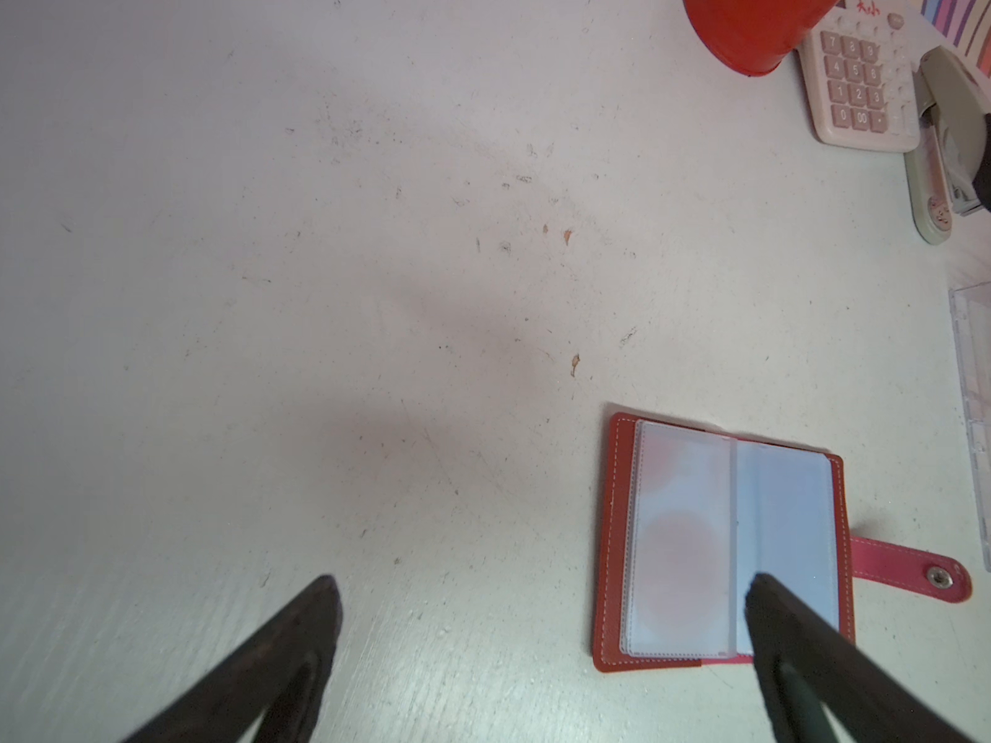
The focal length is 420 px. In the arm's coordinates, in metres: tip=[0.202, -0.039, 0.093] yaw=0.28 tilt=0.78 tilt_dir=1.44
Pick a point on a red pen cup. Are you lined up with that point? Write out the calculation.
Red pen cup: pixel (747, 32)
Where the gripper would land if lowered straight down: (463, 546)
Gap right in the image ~ 0.169 m
Gap up in the image ~ 0.287 m
Image right, in the arm's axes = (cos(yaw), sin(yaw)) = (cos(0.28), sin(0.28)) = (0.961, 0.276)
Image up, in the arm's axes = (-sin(yaw), cos(yaw)) = (-0.276, 0.961)
Move = gap right * image right + gap up * image up = 0.169 * (0.961, 0.276) + 0.287 * (-0.276, 0.961) = (0.083, 0.322) m
Goal = tip + move = (0.202, -0.039) + (0.083, 0.322) = (0.285, 0.283) m
Distance to move = sqrt(0.083**2 + 0.322**2) = 0.333 m
Lined up (within 0.02 m)? 0.333 >= 0.02, so no
